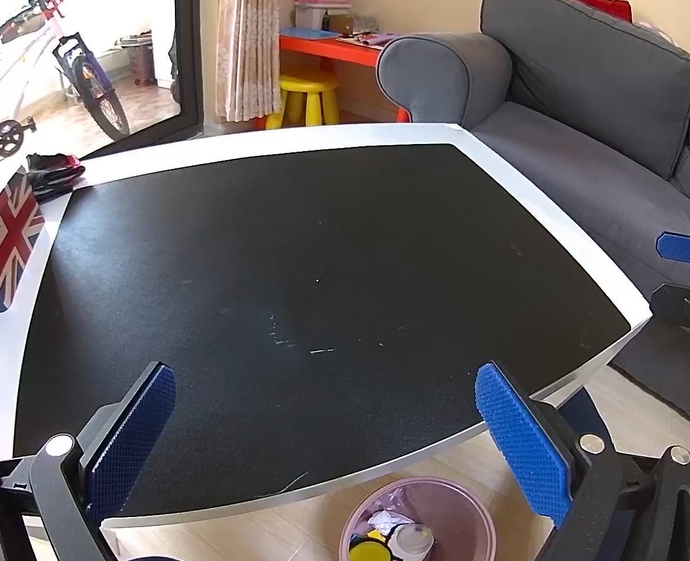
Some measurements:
I'd like the distance from the camera to the pink translucent trash bin seen at (465, 517). Answer in inches. -> 17.3 inches.
Which is at a greater distance from the camera, the yellow lid seen at (369, 555) or the grey sofa seen at (589, 100)? -> The grey sofa.
Okay, the black-topped table seen at (293, 250) versus the spot at (390, 34): which one's closer to the camera? -> The black-topped table seen at (293, 250).
Estimate how far from the lens the spot at (38, 308) is. Answer in inches. -> 10.8 inches.
Judging from the image, how far is the grey sofa seen at (589, 100) from the pink translucent trash bin seen at (465, 517)? Answer in inches. -> 45.3 inches.
How far would I have to move to get from the spot at (218, 235) to the black-topped table seen at (293, 250) in a straight line? Answer in inches. -> 3.4 inches.
Report the point-to-point distance between the spot at (38, 308) and the spot at (250, 176). Answer in inches. -> 12.4 inches.
